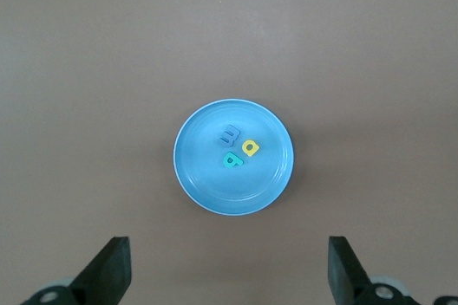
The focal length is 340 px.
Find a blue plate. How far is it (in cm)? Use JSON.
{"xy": [232, 148], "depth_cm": 56.9}
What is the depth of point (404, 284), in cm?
60.5
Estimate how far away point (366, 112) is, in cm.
56.7
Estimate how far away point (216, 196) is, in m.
0.58
